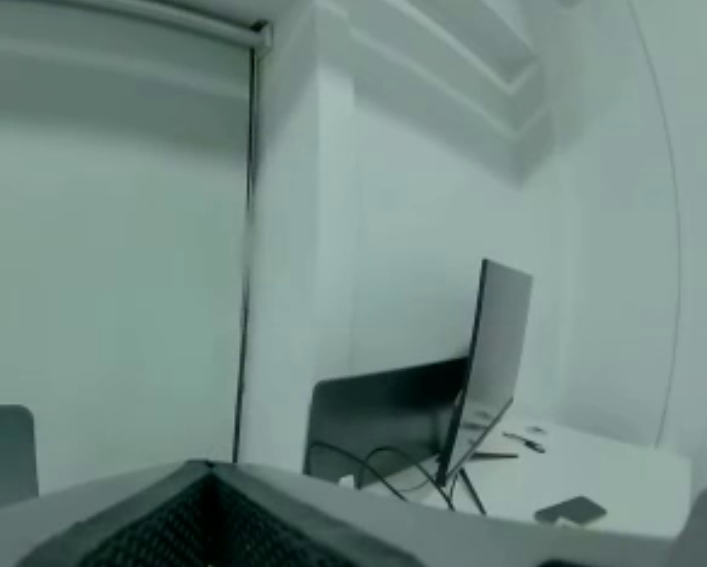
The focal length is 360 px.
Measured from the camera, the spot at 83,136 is 20.8 inches away.
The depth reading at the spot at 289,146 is 28.6 inches.
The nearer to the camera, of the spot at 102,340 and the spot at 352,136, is the spot at 102,340.
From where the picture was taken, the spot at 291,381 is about 27.1 inches away.
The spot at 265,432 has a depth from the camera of 29.1 inches.
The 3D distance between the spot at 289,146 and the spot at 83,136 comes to 16.4 inches.
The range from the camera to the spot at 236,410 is 31.1 inches.
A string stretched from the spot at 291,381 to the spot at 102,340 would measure 14.9 inches.
